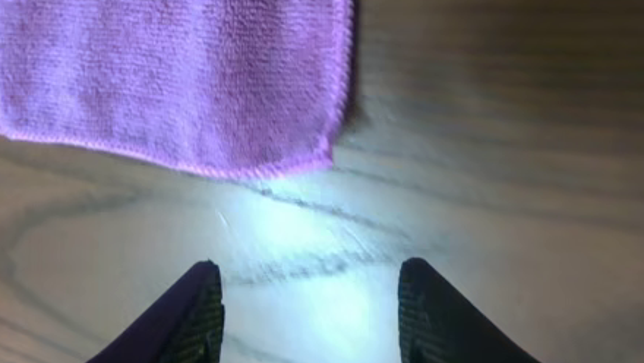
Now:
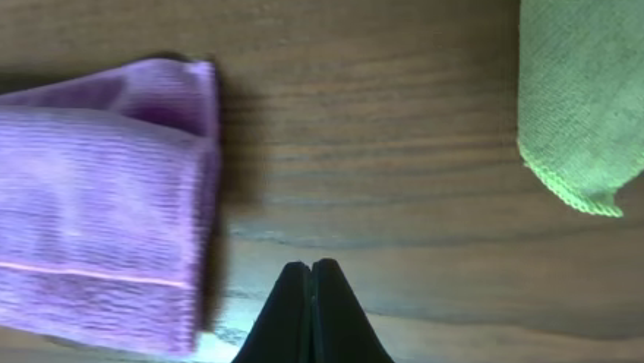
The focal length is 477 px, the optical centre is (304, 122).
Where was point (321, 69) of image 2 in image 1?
out of view
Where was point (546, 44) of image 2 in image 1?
out of view
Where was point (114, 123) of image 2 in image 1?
out of view
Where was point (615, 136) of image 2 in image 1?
out of view
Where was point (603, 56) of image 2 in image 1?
out of view
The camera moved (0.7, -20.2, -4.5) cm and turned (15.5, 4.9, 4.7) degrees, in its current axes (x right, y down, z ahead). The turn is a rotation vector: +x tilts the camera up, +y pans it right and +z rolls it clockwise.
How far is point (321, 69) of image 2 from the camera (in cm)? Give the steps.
In image 1: out of view, so can't triangulate
Estimated depth ≈ 19.2 cm
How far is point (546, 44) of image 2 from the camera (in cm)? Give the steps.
In image 1: out of view, so can't triangulate
Estimated depth ≈ 16.1 cm
